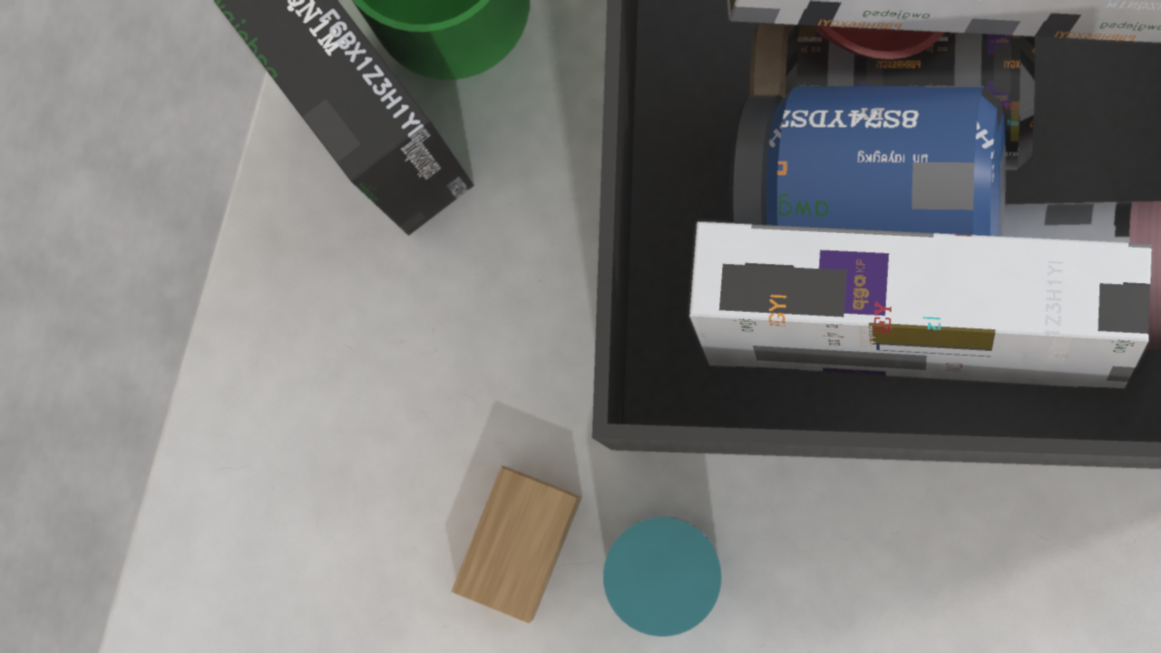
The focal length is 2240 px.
Q1. Let me know whether the jar @ <872, 160> is farther from the camera than 39 cm.
A1. yes

Q2. Let me know whether the cylinder @ <662, 576> is farther from the camera than 40 cm.
A2. yes

Q3. Let me know whether the box @ <921, 304> is farther from the camera than 30 cm.
A3. yes

Q4. Let me know whether point <664, 368> is farther from the camera than 50 cm.
A4. yes

Q5. Let me know whether point <538, 59> is farther from the camera than 50 cm.
A5. yes

